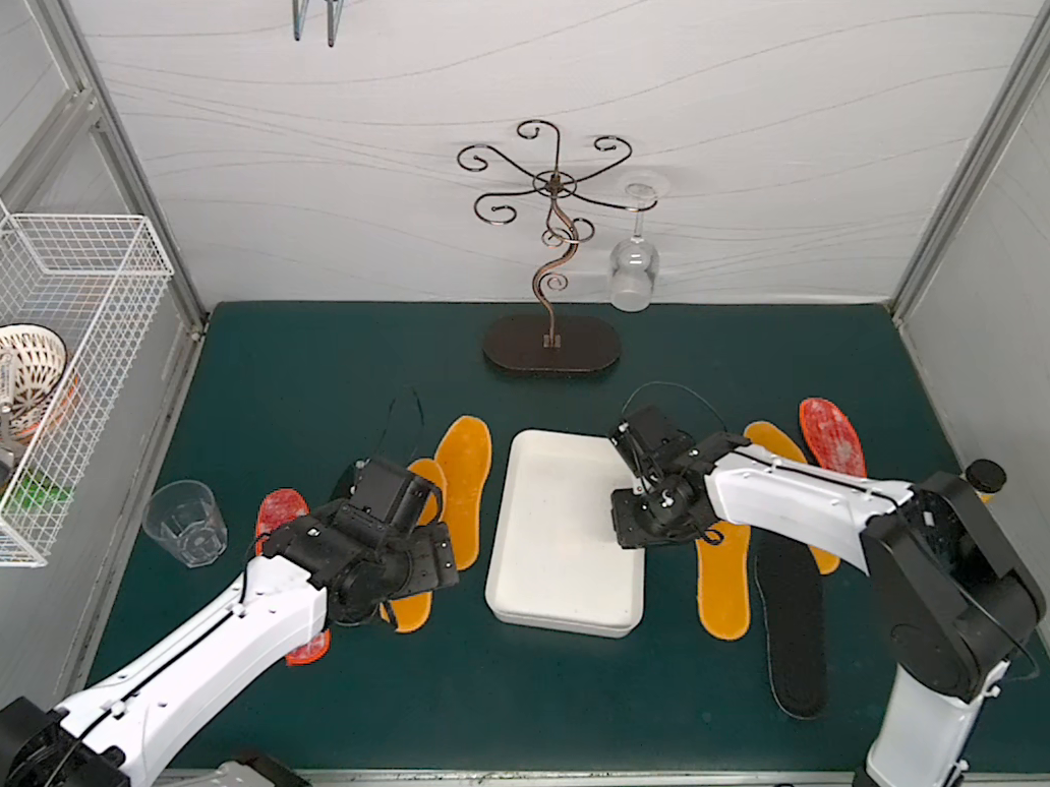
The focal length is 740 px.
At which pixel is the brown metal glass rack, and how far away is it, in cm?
(515, 345), 118.3 cm
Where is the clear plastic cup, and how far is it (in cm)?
(160, 507), 94.5 cm
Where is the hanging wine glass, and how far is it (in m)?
(635, 262), 0.990 m
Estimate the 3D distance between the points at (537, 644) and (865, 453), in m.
0.538
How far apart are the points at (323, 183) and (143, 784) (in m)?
0.827
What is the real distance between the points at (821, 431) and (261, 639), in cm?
84.6
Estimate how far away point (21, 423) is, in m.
0.626
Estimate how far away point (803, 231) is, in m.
1.175
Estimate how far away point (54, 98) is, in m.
0.919
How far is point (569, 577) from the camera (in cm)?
95.0
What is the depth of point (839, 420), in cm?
109.3
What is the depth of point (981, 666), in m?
0.492
